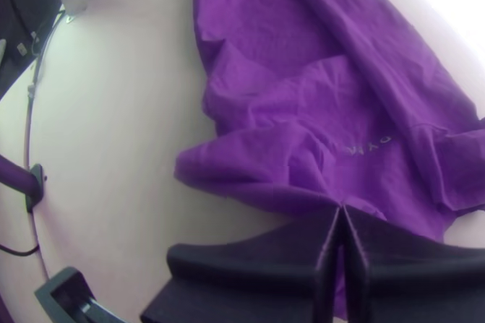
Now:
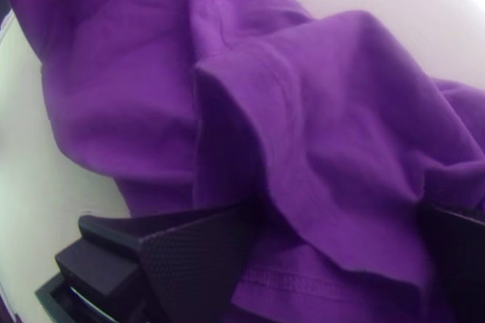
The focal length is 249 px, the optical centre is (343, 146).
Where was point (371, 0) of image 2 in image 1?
[472, 90]
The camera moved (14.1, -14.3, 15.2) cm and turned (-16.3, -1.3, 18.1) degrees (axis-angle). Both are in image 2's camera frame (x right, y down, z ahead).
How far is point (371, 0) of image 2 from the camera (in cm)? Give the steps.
Match in image 1: (472, 90)
Lens distortion: too large to triangulate
Depth by eye ≈ 14.7 cm
